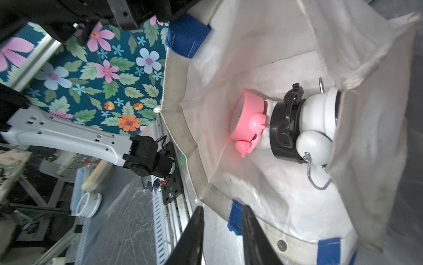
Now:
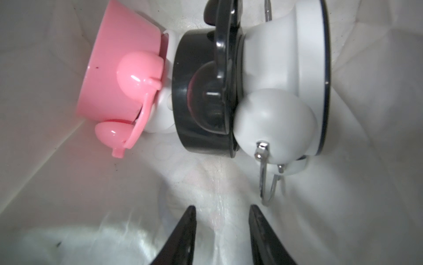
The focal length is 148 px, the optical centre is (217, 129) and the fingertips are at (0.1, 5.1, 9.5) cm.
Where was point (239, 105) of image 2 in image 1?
[298, 136]
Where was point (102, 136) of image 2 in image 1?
[237, 147]
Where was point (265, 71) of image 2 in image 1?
[311, 122]
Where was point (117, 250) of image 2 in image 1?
[245, 190]
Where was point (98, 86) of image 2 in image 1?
[241, 127]
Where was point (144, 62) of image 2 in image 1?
[258, 118]
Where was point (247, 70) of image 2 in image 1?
[303, 121]
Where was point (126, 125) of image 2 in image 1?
[248, 142]
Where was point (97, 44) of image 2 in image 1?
[242, 112]
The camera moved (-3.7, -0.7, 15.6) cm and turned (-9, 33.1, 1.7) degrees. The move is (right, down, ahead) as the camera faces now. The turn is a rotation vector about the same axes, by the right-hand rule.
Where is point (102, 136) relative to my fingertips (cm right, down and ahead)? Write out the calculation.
Same point in image 1: (237, 147)
Lens distortion: small
Corrected for the turn = (237, 147) rotated by (9, -33.1, -1.7) degrees = (147, 124)
Shift in x = 147 − 102 = 45 px
Pixels from centre = 147 − 217 = -70 px
Depth = (focal length × move right − pixels from centre × move ahead) ÷ shift = (148 × (-3.7) − (-70) × 15.6) ÷ 45 = (-547.6 − (-1092)) ÷ 45 = 544.4 ÷ 45 = 12.1 cm
Right of the camera = (x − centre x) × depth ÷ focal length = (102 − 217) × 12.1 ÷ 148 = -9.4 cm
Down from the camera = (y − centre y) × depth ÷ focal length = (136 − 129) × 12.1 ÷ 148 = 0.6 cm
Offset = (right, down, depth) − fingertips = (-9.4, 0.6, 12.1) − (0.1, 5.1, 9.5) = (-9.5, -4.5, 2.6) cm
Would the fingertips close on that exact spot? no
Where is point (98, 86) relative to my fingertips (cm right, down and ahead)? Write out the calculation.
Same point in image 1: (241, 127)
Lens distortion: small
Corrected for the turn = (241, 127) rotated by (9, -33.1, -1.7) degrees = (150, 102)
Shift in x = 150 − 98 = 52 px
Pixels from centre = 150 − 217 = -67 px
Depth = (focal length × move right − pixels from centre × move ahead) ÷ shift = (148 × (-3.7) − (-67) × 15.6) ÷ 52 = (-547.6 − (-1045.2)) ÷ 52 = 497.6 ÷ 52 = 9.6 cm
Right of the camera ≈ -7.8 cm
Down from the camera ≈ -2.6 cm
Offset = (right, down, depth) − fingertips = (-7.8, -2.6, 9.6) − (0.1, 5.1, 9.5) = (-7.9, -7.7, 0.1) cm
Would the fingertips close on that exact spot? no
